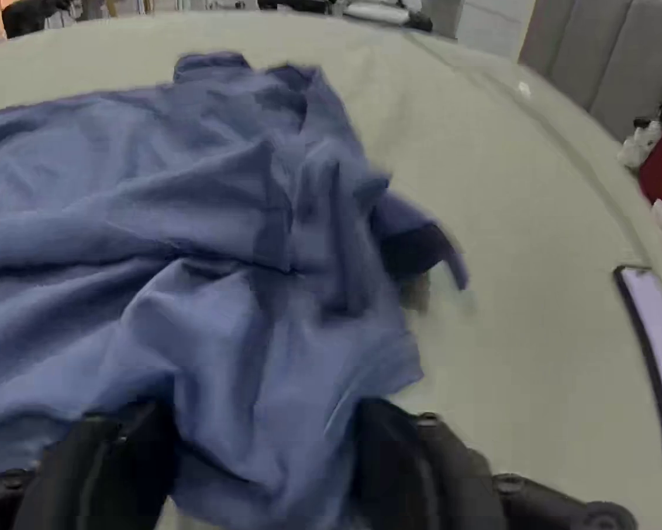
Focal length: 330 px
Looking through the camera, the spot at pixel <265, 390> is about 103 millimeters away.
Between the spot at pixel <481, 346> and the spot at pixel <443, 123>, the one lying at greater depth is the spot at pixel <443, 123>.
The camera is separated from the spot at pixel <453, 380> by 133 millimeters.
The distance from the camera to the spot at pixel <497, 199> is 230 millimeters.
The camera's distance to the spot at pixel <278, 348> comes out to 115 millimeters.
The spot at pixel <211, 464> is at a depth of 85 millimeters.
The spot at pixel <211, 464> lies at a distance from the spot at pixel <278, 348> of about 46 millimeters.
